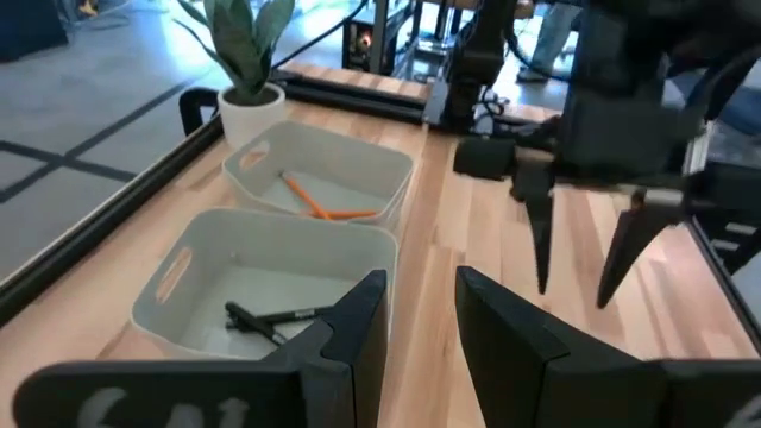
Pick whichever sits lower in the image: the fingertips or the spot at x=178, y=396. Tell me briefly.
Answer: In the image, the spot at x=178, y=396 appears lower than the fingertips.
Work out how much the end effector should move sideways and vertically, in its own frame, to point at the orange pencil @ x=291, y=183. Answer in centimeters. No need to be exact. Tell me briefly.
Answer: It's 14 cm to the left and 8 cm down.
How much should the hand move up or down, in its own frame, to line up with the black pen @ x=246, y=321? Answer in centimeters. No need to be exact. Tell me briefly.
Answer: The gripper should go 15 cm down.
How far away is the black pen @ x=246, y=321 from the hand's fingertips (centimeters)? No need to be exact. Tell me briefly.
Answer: The black pen @ x=246, y=321 lies roughly 29 cm from the fingertips.
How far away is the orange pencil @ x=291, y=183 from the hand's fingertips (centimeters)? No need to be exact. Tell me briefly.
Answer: The orange pencil @ x=291, y=183 lies roughly 44 cm from the fingertips.
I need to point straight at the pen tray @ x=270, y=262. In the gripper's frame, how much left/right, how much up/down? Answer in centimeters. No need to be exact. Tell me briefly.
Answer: It's 13 cm to the left and 13 cm down.
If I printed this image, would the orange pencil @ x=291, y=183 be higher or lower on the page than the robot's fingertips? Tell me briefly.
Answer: In the image, the orange pencil @ x=291, y=183 appears higher than the robot's fingertips.
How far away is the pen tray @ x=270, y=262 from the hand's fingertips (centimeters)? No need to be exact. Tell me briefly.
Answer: The pen tray @ x=270, y=262 lies roughly 33 cm from the fingertips.
